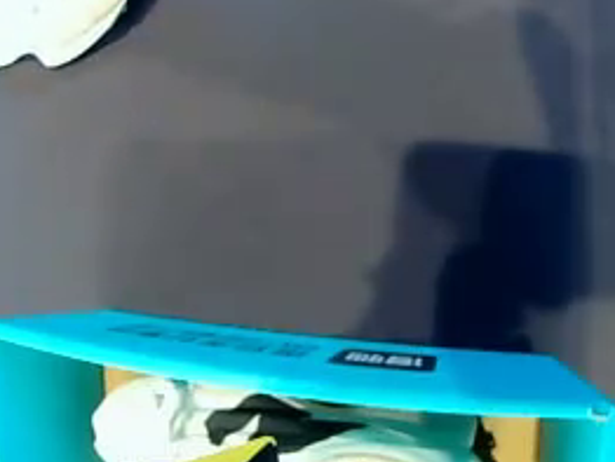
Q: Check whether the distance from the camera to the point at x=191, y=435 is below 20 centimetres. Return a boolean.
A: false
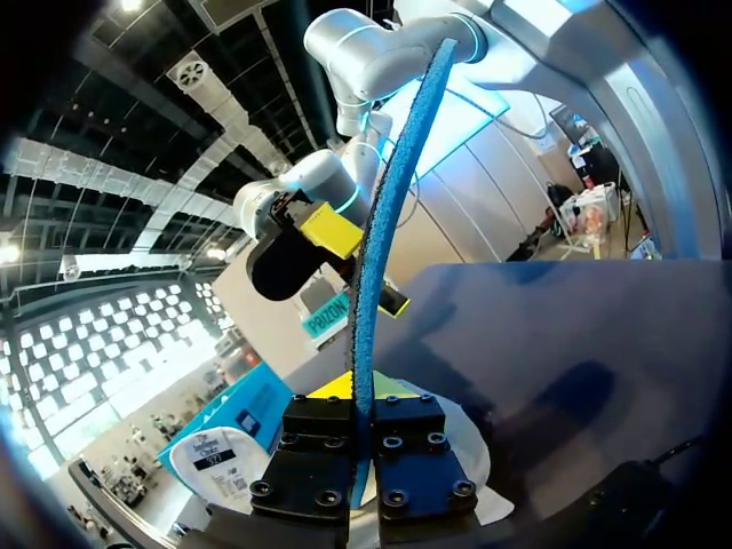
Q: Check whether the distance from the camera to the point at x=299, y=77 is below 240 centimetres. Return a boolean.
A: false
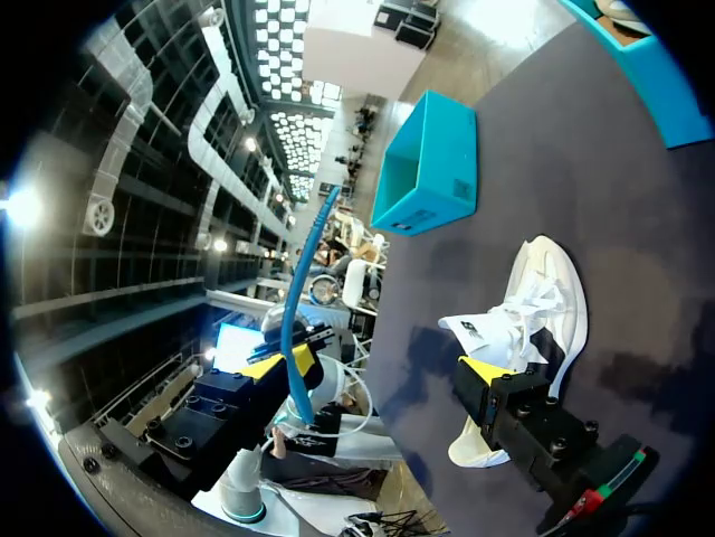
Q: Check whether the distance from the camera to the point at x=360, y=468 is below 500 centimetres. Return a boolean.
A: true
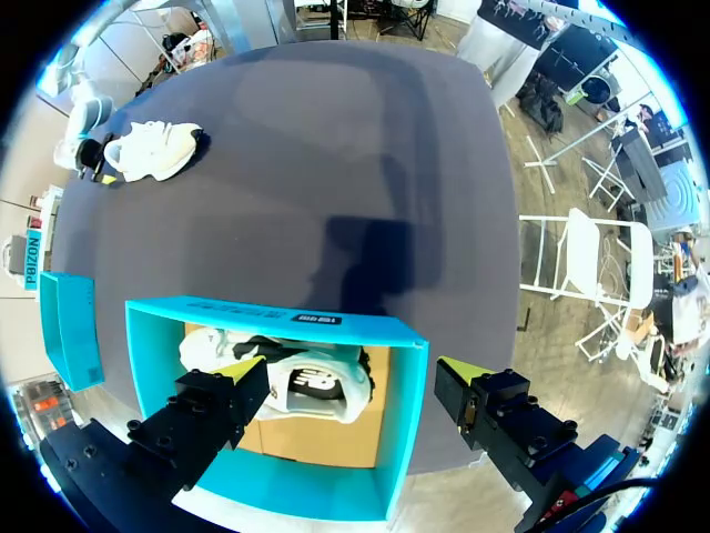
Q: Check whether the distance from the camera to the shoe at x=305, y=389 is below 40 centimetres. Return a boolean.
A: true
